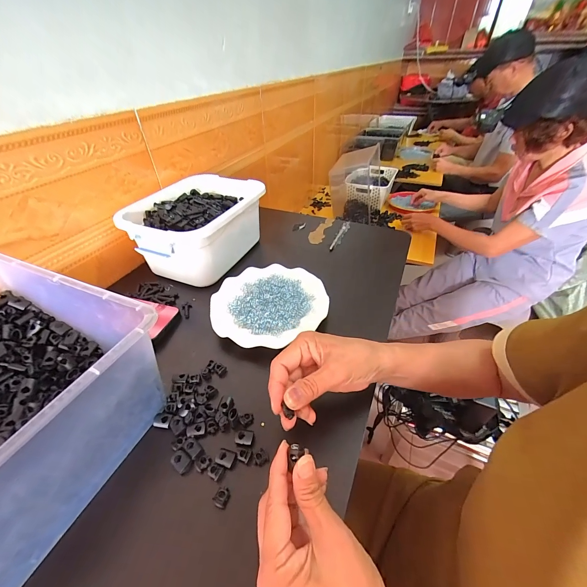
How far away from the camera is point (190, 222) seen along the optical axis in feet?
1.620

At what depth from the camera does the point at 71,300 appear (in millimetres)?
317

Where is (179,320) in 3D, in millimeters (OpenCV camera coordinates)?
(-185, 44, 454)

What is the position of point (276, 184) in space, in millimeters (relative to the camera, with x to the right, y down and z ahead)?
(-77, -503, 1293)

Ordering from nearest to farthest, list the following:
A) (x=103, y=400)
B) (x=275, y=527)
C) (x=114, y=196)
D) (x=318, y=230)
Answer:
(x=275, y=527), (x=103, y=400), (x=114, y=196), (x=318, y=230)

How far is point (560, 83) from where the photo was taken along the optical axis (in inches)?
25.30

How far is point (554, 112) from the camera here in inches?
26.09

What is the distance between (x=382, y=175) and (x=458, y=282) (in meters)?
0.625

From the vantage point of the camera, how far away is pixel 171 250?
0.458 meters

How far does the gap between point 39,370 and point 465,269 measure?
1.197 metres

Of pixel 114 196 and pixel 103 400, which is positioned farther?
pixel 114 196

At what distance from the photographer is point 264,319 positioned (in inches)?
16.58

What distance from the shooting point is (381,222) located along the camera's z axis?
1.135 metres

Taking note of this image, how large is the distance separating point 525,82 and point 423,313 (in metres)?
1.098

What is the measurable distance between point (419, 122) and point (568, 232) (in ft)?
6.361

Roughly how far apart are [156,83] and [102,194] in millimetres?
1046

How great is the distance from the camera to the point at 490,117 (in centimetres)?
74.6

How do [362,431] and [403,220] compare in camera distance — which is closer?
[362,431]

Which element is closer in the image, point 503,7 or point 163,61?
point 163,61

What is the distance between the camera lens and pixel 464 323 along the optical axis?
101.3 cm

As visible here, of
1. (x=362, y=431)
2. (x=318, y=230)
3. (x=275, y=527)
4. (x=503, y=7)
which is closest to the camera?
(x=275, y=527)

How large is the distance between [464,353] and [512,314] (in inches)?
32.31

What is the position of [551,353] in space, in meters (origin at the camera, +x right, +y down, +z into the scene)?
(0.238, 0.055, 0.258)
